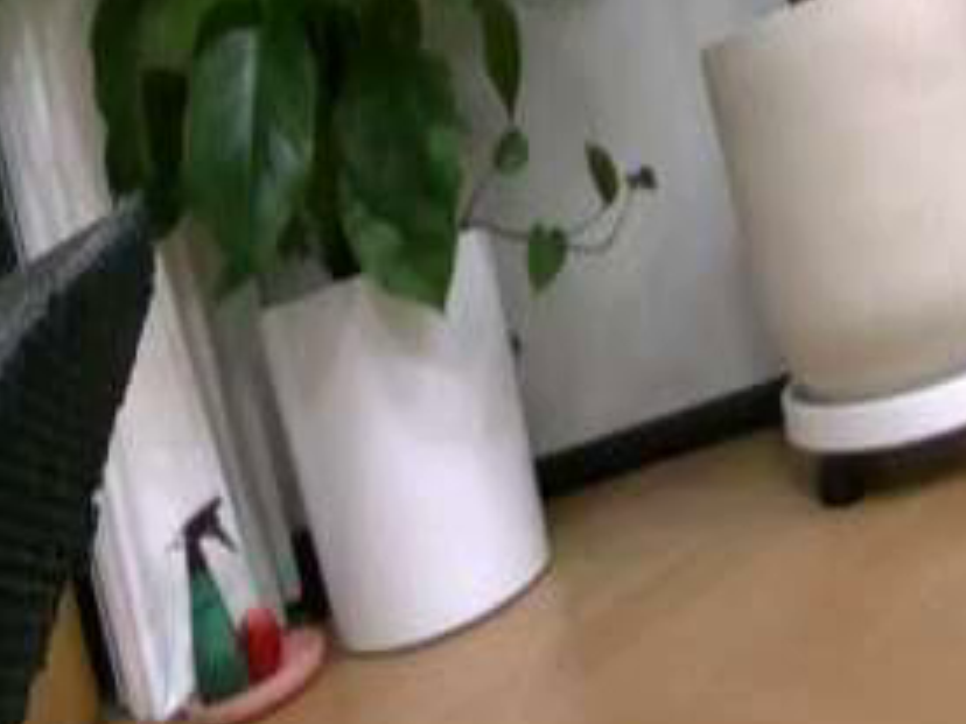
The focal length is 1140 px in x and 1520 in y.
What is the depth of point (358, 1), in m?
1.569
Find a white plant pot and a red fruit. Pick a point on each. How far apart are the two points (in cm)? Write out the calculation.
White plant pot: at (400, 393), depth ≈ 163.7 cm
Red fruit: at (260, 634), depth ≈ 172.9 cm
Offset in the image plane ≈ 36.4 cm
Depth offset = 172.9 - 163.7 = 9.2 cm
Straight-line distance = sqrt(offset in the image plane^2 + depth offset^2) = sqrt(36.4^2 + 9.2^2) = 37.5 cm
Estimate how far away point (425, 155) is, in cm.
153.7
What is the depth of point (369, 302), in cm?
162.9
